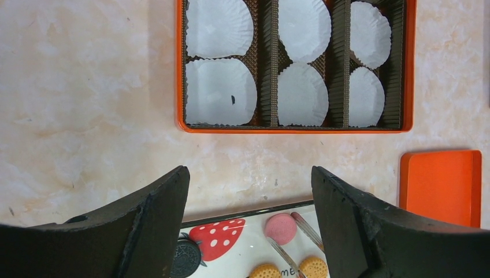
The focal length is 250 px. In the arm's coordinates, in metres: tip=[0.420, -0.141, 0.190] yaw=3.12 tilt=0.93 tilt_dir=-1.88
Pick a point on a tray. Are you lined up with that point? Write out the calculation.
Tray: at (266, 60)
Spot straight below the gripper: (200, 156)
Offset right in the picture ≈ 0.073 m
Offset up in the picture ≈ 0.116 m
Picture right, in the arm's axes = (cos(yaw), sin(yaw)) = (cos(3.12), sin(3.12)) = (-1.000, 0.022)
Picture up, in the arm's axes = (-sin(yaw), cos(yaw)) = (-0.022, -1.000)
Move = offset right × picture right + offset up × picture up = 0.073 × (-1.000, 0.022) + 0.116 × (-0.022, -1.000) = (-0.076, -0.114) m
New position = tip + move = (0.420, -0.141) + (-0.076, -0.114) = (0.344, -0.255) m
Distance to move = √((-0.076)² + (-0.114)²) = 0.137 m
Lined up (within 0.02 m)? 0.137 ≥ 0.02, so no
